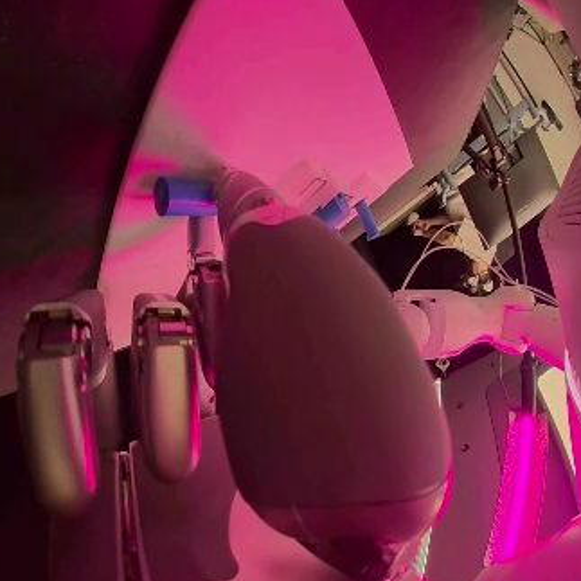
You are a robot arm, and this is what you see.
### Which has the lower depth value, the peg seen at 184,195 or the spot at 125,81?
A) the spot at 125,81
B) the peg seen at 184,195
A

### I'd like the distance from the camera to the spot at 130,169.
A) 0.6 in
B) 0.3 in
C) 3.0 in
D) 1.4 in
C

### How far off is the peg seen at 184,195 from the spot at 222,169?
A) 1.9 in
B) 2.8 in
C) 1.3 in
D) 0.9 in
D

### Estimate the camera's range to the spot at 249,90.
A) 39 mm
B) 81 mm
B

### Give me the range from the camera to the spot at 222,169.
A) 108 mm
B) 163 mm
A

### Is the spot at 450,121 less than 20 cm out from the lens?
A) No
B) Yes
A

